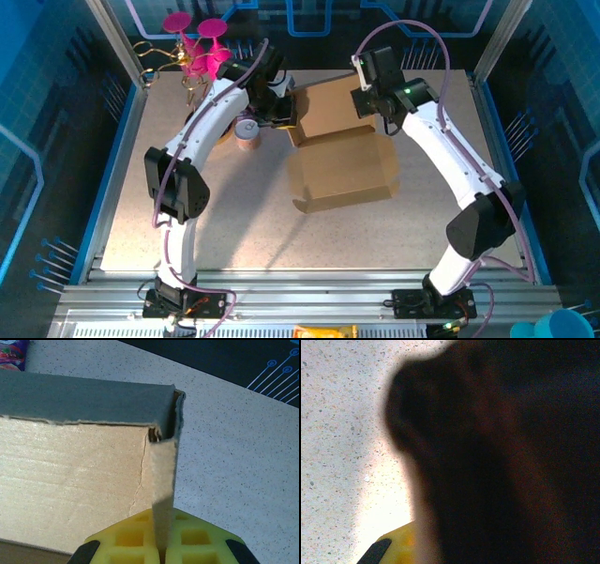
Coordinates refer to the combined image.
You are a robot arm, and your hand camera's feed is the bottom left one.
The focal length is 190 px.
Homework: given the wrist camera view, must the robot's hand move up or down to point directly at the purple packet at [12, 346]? To aim directly at the purple packet at [12, 346], the end effector must shift, in its own camera frame, up.
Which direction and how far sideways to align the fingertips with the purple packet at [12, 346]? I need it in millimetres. Laterally, the purple packet at [12, 346] lies away from the gripper tips by 275 mm to the left.
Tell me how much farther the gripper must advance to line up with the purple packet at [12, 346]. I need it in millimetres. Measured along the approach axis, the fingertips are short of the purple packet at [12, 346] by 333 mm.
